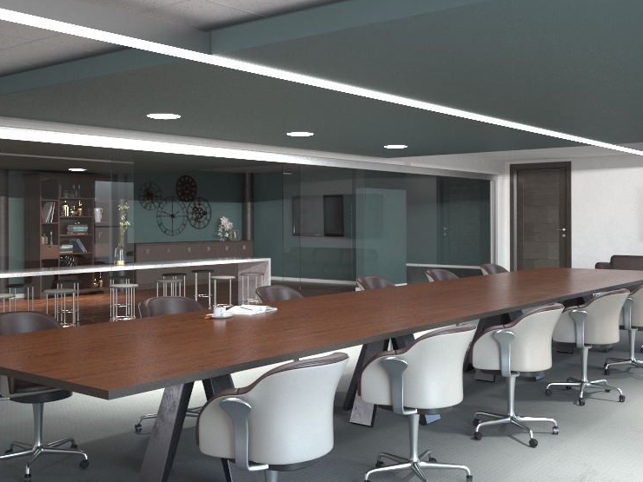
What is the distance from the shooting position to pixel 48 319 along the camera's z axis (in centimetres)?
411

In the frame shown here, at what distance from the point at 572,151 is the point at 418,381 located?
8.21 meters

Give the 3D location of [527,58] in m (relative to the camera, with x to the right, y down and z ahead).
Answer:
(1.02, -0.90, 3.76)

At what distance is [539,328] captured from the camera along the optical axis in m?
4.21

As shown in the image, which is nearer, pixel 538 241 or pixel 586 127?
pixel 586 127

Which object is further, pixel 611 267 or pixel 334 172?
pixel 611 267

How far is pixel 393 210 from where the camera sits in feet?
33.7

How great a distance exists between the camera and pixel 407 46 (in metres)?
3.50

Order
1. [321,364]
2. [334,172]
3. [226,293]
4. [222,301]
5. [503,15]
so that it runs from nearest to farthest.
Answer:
1. [321,364]
2. [503,15]
3. [334,172]
4. [222,301]
5. [226,293]

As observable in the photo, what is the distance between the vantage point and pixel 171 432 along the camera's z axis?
3442mm

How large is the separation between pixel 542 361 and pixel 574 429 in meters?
0.59

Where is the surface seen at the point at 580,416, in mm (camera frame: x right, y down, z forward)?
(1623, 1101, 4837)

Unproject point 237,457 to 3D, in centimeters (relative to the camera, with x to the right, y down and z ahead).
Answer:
(-29, 75, 270)

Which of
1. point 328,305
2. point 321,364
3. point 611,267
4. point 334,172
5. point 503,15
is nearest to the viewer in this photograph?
point 321,364

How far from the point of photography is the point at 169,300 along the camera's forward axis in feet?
15.9

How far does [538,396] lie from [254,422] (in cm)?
325

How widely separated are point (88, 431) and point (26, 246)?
2183 millimetres

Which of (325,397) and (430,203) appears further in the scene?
(430,203)

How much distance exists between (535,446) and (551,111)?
257 cm

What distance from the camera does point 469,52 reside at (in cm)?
362

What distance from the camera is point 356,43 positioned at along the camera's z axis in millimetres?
3446

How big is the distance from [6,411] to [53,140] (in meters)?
2.32

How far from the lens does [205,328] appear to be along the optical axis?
3.80 m
